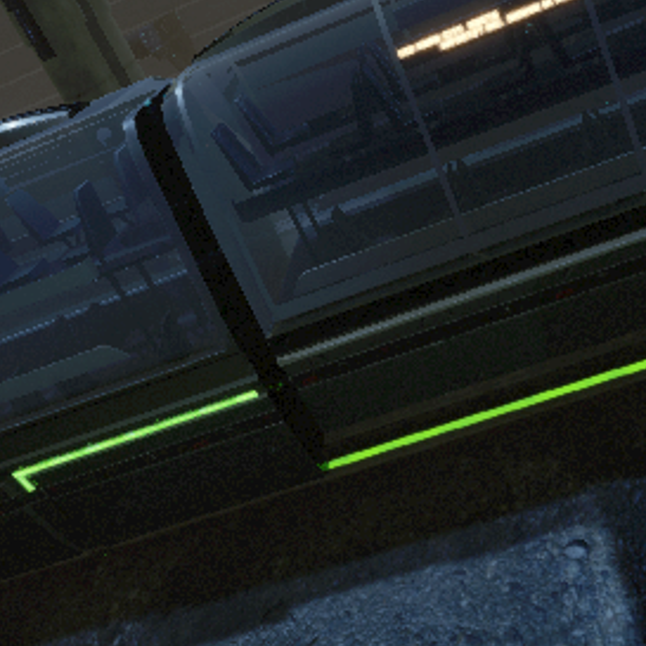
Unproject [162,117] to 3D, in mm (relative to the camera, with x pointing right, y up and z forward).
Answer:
(-1769, 2334, 8412)

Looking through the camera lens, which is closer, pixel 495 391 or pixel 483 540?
pixel 483 540

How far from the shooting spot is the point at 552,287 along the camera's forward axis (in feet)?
25.3

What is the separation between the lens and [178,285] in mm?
11230

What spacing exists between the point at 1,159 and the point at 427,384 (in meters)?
23.1

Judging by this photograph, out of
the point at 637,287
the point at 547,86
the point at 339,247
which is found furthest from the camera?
the point at 339,247

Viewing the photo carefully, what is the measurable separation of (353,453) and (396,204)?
353cm

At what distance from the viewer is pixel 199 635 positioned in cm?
1004

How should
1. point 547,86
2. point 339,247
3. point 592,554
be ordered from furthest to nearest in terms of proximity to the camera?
point 339,247 > point 592,554 > point 547,86

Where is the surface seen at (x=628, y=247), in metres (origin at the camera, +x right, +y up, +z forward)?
(3.11, 0.78, 7.37)

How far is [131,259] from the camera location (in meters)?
8.87

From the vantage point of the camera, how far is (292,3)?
24.6 ft

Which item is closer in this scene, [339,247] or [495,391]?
[495,391]

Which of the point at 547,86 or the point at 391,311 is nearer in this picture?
the point at 547,86

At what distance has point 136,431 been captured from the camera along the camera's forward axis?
9281mm

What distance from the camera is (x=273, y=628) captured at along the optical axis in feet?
31.4

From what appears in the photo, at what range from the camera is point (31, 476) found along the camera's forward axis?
32.2ft

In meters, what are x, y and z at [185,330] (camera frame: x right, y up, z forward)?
(-1.80, -0.01, 10.59)

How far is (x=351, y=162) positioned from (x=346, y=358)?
7.25ft

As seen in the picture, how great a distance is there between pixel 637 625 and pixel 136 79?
1122 cm

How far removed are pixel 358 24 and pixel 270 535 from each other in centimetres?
1757

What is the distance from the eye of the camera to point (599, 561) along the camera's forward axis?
810cm

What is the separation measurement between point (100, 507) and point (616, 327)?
657cm
